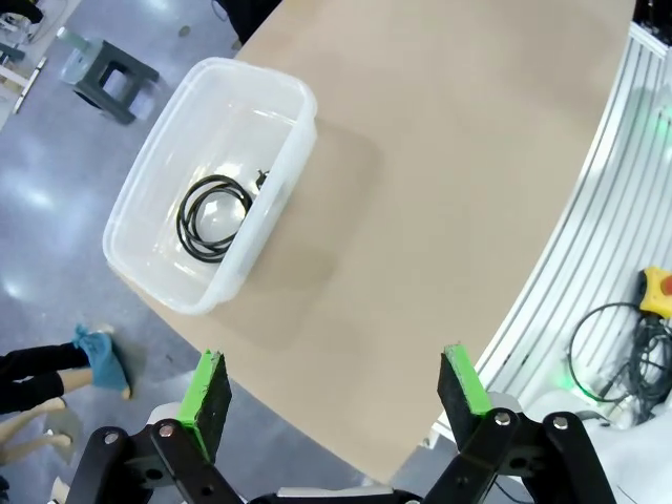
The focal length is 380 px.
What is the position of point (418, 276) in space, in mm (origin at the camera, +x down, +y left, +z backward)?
(23, -114, -507)

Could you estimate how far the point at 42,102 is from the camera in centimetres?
199.9

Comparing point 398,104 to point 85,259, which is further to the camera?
point 85,259

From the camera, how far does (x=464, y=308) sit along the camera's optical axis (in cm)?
49.0

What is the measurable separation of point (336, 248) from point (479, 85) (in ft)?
1.104

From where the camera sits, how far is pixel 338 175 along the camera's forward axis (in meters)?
0.544

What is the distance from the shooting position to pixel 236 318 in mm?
549

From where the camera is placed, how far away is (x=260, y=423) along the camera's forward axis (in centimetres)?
145.1

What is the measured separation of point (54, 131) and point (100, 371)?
5.306ft

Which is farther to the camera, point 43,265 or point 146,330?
point 43,265

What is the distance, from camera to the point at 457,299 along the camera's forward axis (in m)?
0.493

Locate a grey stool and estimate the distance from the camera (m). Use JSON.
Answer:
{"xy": [110, 68], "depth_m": 1.582}

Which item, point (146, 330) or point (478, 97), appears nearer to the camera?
point (478, 97)

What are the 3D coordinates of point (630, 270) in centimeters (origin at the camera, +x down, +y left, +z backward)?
(2.0, -56.2, -56.9)

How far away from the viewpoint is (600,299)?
578 millimetres

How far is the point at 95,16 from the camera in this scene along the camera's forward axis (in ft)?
6.584

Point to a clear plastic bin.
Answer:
(256, 217)

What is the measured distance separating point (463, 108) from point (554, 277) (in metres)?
0.336

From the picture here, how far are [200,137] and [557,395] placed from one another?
0.733 metres
